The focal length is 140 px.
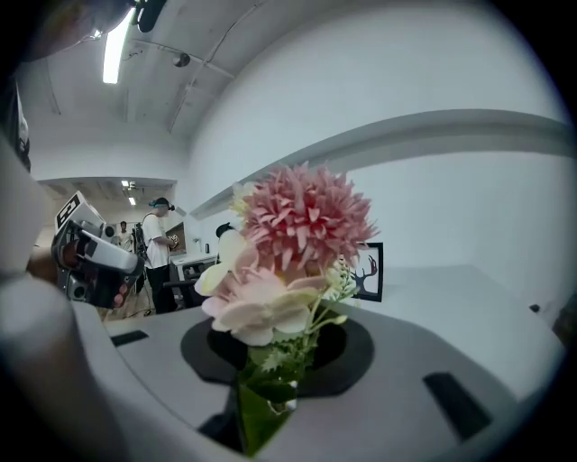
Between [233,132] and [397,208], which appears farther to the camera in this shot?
[233,132]

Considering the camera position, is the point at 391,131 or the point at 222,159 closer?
the point at 391,131

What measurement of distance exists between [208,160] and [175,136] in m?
1.576

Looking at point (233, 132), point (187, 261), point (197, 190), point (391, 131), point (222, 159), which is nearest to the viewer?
point (391, 131)

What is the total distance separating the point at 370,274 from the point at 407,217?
1.389ft

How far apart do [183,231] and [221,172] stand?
6.233ft

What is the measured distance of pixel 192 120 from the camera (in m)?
1.767

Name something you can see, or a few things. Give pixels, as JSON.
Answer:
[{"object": "pink bouquet", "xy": [293, 244]}]

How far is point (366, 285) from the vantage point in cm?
40.3

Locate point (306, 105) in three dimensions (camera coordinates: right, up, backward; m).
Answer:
(0.143, 0.782, -0.668)

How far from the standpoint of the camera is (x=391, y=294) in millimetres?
385

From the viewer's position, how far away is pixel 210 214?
1896mm

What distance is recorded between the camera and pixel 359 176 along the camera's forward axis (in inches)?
26.77

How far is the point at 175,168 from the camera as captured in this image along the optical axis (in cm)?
203.7

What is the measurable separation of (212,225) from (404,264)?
2.145 m

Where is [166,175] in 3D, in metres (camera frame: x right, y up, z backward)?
(-2.121, 0.995, -1.922)

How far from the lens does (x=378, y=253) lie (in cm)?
37.5

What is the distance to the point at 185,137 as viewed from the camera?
83.33 inches
